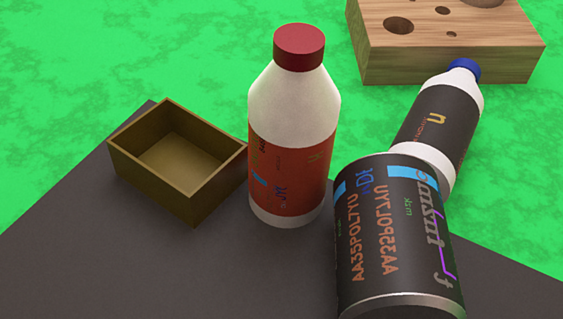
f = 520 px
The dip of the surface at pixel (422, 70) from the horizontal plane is 90 degrees.
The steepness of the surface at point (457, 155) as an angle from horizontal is 52 degrees.
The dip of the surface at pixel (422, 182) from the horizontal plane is 26 degrees.
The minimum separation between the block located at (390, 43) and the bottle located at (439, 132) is 0.6cm.
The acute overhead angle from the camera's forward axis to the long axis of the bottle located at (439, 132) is 25 degrees.
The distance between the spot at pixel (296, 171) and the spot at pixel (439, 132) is 12.1cm.
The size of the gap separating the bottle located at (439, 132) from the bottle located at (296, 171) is 4.0cm.
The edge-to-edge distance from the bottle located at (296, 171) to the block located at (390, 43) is 12.7cm.
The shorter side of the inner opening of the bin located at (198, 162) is 5.9cm.
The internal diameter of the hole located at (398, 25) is 3.0cm.
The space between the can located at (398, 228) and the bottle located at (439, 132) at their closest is 0.4cm.
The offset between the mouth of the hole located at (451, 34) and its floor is 0.4cm.
